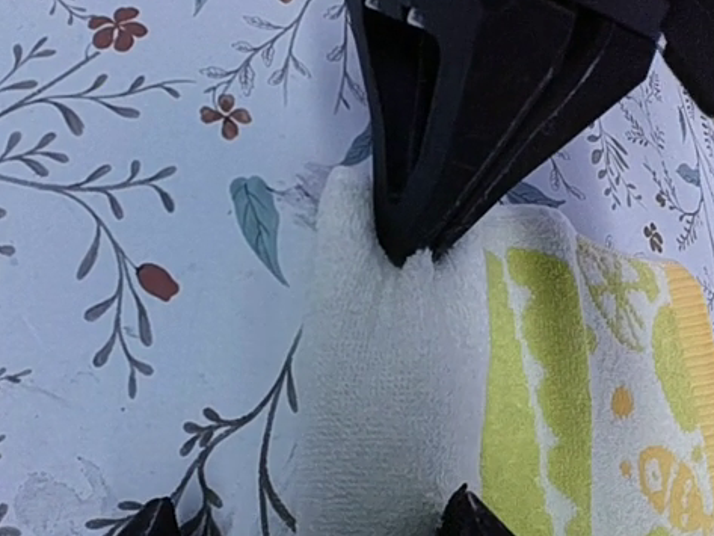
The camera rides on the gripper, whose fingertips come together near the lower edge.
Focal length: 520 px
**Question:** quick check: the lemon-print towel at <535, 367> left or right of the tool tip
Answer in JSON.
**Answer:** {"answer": "right"}

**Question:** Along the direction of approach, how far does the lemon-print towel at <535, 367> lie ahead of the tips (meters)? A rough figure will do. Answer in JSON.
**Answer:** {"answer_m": 0.05}

